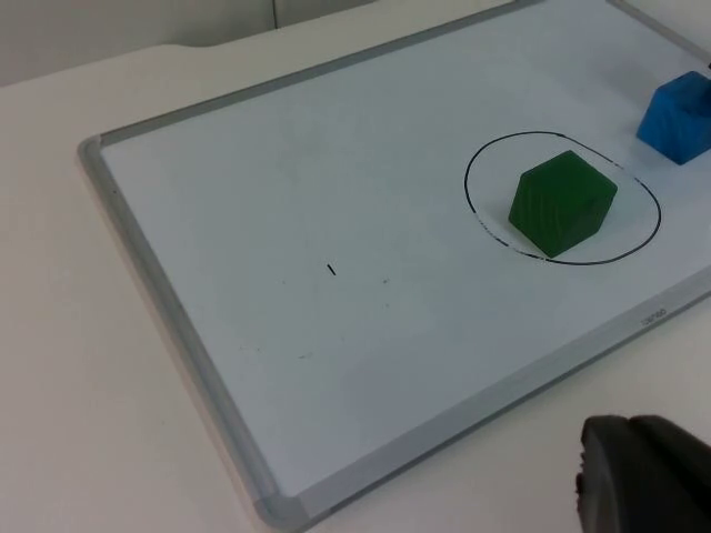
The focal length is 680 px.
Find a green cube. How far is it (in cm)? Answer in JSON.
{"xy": [561, 202], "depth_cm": 47.8}
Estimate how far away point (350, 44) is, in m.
0.71
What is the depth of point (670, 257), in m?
0.51
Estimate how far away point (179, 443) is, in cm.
41.5
